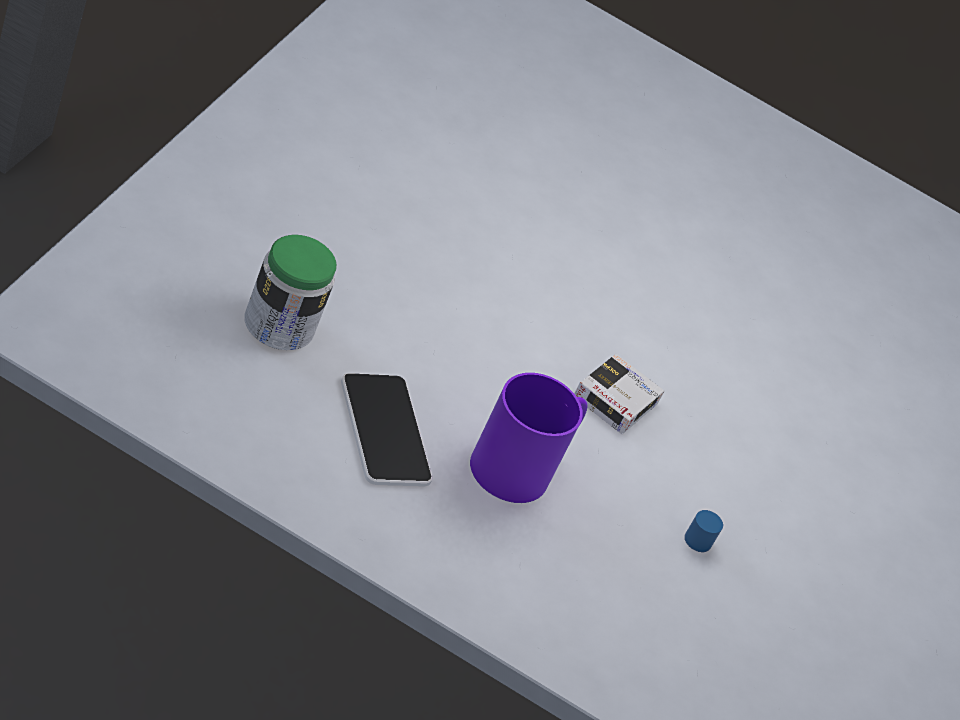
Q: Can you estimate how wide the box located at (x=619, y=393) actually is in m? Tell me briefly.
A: 0.08 m or so.
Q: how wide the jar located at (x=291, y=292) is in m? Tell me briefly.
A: 0.08 m wide.
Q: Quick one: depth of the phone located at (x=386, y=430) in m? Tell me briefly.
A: 2.56 m or so.
